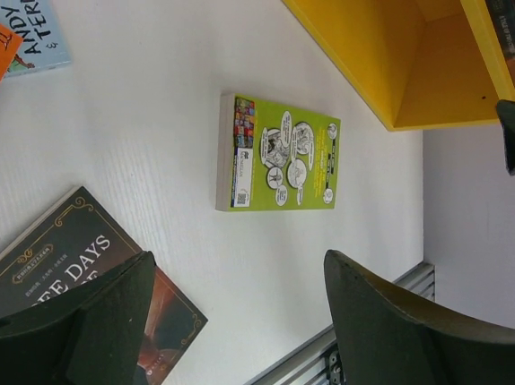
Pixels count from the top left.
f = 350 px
To tow the blue book at (30, 18) over to the green book at (278, 154), which way should the robot drag it, right or left?
Answer:
right
If the true camera distance of the green book at (278, 154) were mistakenly recorded as the distance of the blue book at (30, 18), would the recorded value for the blue book at (30, 18) be too high or too low?
Answer:
too high
Sorting the green book at (278, 154) and the blue book at (30, 18) by pixel row counted from the top, largest first, which ends up first in the list: the green book at (278, 154) or the blue book at (30, 18)?
Answer:
the green book
After swapping the green book at (278, 154) with the blue book at (30, 18), is the blue book at (30, 18) on the left or right side of the green book at (278, 154), as seen by the camera?
Answer:
right
